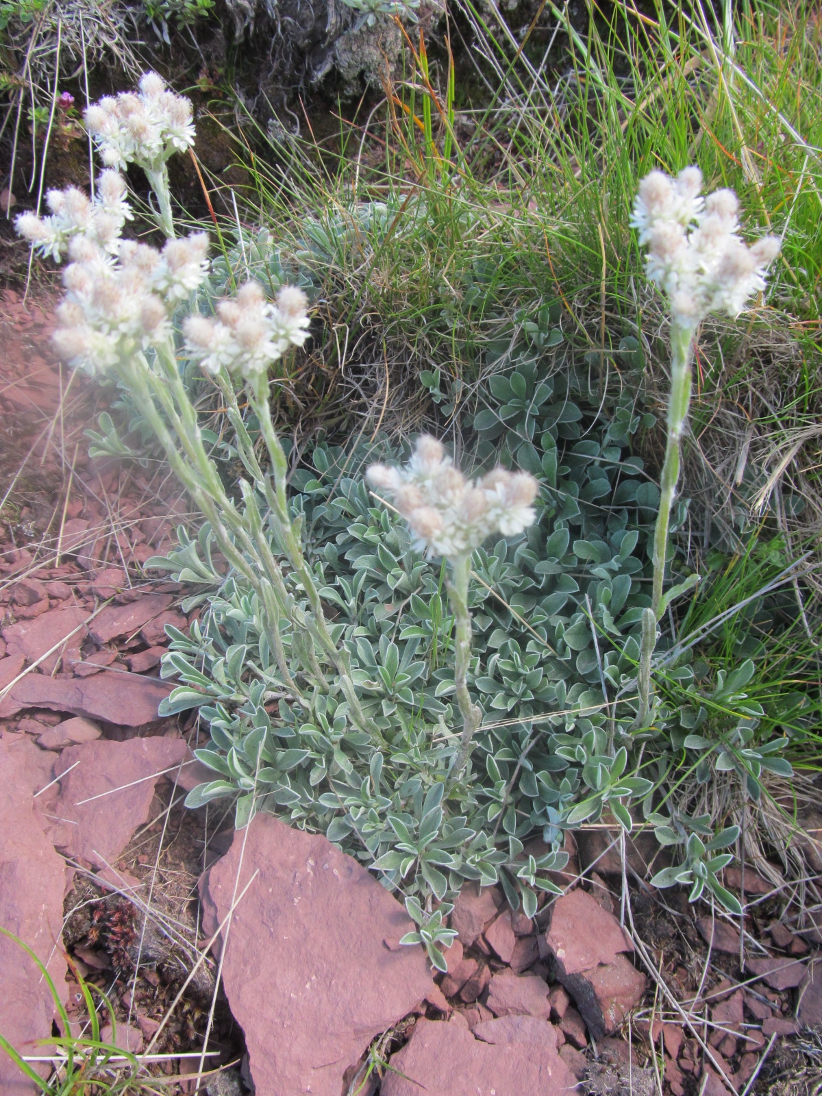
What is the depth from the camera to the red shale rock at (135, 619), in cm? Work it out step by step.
Opposite edges: (89, 630), (171, 601)
Real span across the view ≈ 2.3 cm
Apparent span = √((171 − 89)² + (630 − 601)²) = 87 px
Focal length ≈ 1020 px
Distance = focal length × real span / apparent span = 1020 × 2.3 / 87 = 27.0 cm
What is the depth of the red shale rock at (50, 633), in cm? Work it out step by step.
Opposite edges: (6, 649), (90, 617)
Real span across the view ≈ 2.4 cm
Apparent span = √((90 − 6)² + (649 − 617)²) = 90 px
Distance = focal length × real span / apparent span = 1020 × 2.4 / 90 = 27.2 cm
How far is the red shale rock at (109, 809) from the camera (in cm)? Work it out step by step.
Opposite edges: (56, 761), (183, 761)
Real span across the view ≈ 2.9 cm
Apparent span = 183 − 56 = 127 px
Distance = focal length × real span / apparent span = 1020 × 2.9 / 127 = 23.3 cm
